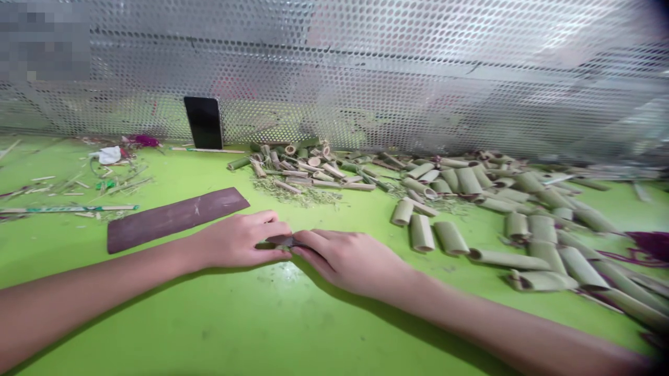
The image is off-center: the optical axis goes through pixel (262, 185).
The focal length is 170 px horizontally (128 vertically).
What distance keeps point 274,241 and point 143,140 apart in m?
0.48

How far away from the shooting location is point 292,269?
0.750ft

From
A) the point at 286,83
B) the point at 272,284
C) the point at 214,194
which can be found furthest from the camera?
the point at 286,83

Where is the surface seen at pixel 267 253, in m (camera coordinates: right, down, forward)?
(0.007, 0.120, 0.221)

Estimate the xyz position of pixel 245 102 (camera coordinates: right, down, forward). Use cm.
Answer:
(-4.8, -31.5, 47.7)

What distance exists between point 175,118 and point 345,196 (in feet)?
2.42

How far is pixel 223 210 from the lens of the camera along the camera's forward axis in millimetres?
301

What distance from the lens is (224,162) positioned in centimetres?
43.3

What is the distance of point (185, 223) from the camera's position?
27.5 centimetres

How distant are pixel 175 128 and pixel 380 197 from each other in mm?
811

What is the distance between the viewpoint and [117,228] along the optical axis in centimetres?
26.0

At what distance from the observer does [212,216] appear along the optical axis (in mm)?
290

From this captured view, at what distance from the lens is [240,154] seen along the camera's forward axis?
1.534 feet

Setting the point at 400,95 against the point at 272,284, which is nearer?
the point at 272,284

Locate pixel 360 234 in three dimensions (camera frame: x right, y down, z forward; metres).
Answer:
(0.128, 0.085, 0.216)

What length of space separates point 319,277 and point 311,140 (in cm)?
40.0

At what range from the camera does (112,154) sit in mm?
371

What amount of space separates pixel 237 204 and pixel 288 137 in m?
0.35

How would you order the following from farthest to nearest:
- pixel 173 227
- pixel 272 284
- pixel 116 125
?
pixel 116 125
pixel 173 227
pixel 272 284

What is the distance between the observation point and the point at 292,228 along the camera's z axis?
0.939 ft

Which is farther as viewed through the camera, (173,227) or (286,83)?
(286,83)

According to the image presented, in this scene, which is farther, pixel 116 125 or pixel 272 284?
pixel 116 125

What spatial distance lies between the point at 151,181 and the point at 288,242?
1.031 ft
